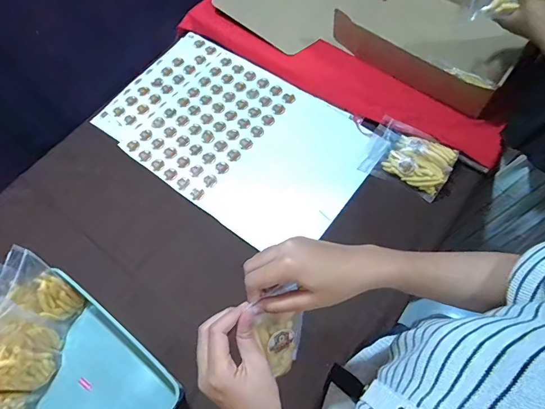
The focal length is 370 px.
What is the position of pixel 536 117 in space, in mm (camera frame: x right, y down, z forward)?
(507, -167, 709)

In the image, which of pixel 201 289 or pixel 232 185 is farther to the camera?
pixel 232 185

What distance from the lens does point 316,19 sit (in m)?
1.077

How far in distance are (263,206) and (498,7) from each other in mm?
549

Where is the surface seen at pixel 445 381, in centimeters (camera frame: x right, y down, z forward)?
(13.4, 13.7, 28.6)

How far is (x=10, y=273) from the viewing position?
1.817 feet

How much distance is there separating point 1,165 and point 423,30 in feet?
3.423

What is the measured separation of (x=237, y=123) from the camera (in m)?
0.827

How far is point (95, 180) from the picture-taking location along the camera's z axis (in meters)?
0.775

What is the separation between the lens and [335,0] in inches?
41.13

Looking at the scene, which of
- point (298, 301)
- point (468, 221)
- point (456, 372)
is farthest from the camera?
point (468, 221)

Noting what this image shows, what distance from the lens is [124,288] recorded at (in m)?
0.669

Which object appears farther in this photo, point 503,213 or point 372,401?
point 503,213

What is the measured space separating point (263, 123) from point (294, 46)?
40.1 centimetres

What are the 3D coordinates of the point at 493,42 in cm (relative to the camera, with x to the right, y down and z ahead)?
(51.1, -37.3, 85.5)

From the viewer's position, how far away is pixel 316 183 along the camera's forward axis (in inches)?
30.41

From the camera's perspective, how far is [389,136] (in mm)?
770

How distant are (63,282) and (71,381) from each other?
16.3 cm

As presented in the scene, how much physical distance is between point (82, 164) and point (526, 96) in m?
0.890

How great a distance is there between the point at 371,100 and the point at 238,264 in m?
0.515

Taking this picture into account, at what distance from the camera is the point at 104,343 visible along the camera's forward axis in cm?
63.1

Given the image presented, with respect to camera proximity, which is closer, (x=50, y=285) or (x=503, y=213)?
(x=50, y=285)

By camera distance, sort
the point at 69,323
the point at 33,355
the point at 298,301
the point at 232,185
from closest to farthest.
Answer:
the point at 298,301 < the point at 33,355 < the point at 69,323 < the point at 232,185
